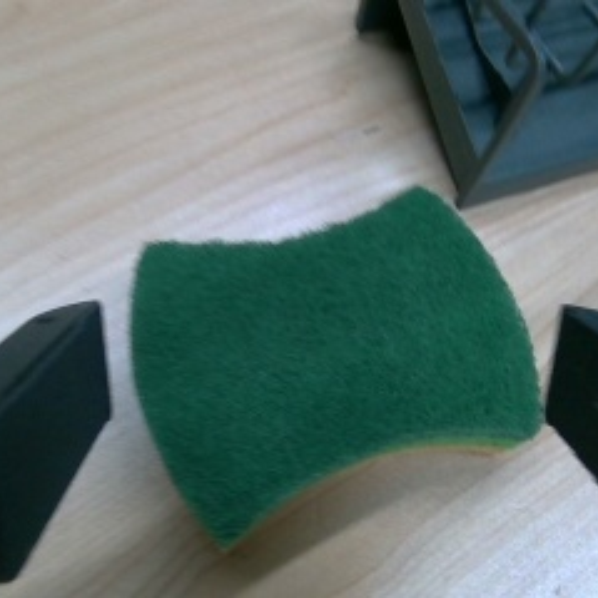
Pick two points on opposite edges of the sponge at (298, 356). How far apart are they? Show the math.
Real size ≈ 10.0 cm
Edge pixels: (146, 412), (504, 282)
Size in the image = √((504 − 146)² + (412 − 282)²) = 381 px
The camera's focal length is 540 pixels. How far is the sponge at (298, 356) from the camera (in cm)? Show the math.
Distance = focal length × real size / size in the image = 540 × 10.0 / 381 = 14.2 cm
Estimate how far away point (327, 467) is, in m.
0.124
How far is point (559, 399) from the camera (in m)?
0.095
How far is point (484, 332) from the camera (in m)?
0.140
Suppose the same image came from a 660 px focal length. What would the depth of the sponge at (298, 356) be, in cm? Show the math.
Distance = focal length × real size / size in the image = 660 × 10.0 / 381 = 17.3 cm
